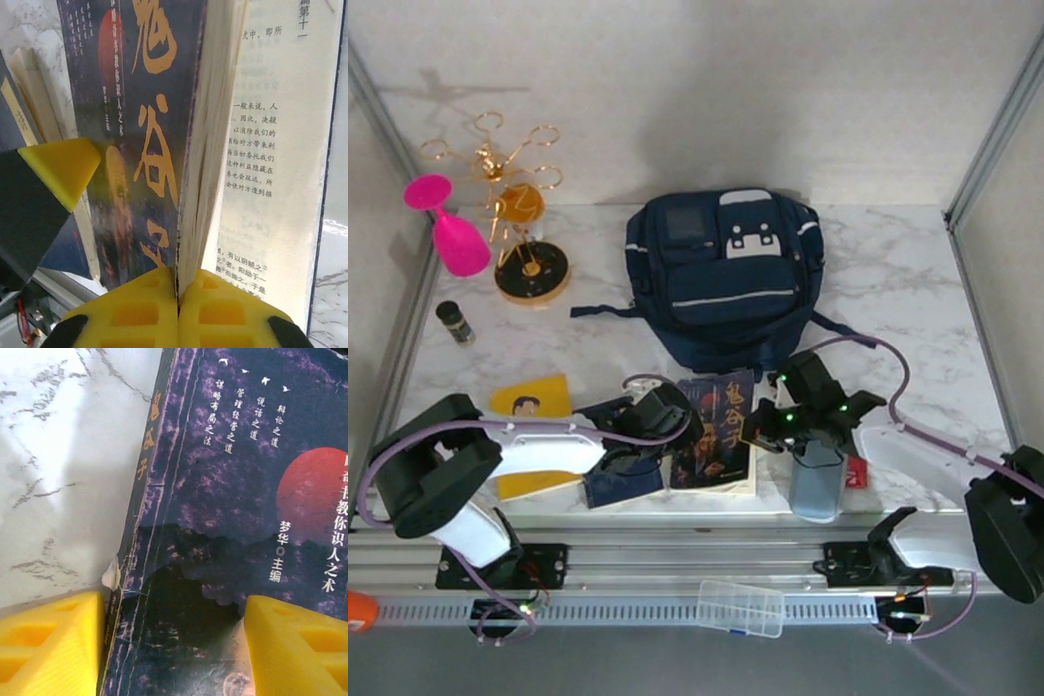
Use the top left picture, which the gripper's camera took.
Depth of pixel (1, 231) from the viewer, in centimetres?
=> 11.7 centimetres
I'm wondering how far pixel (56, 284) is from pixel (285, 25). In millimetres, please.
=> 336 millimetres
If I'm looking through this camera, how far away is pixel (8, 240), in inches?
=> 4.7 inches
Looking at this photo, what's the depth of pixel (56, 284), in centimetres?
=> 32.5 centimetres
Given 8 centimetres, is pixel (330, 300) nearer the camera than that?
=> nope
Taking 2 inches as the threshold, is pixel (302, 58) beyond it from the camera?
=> yep
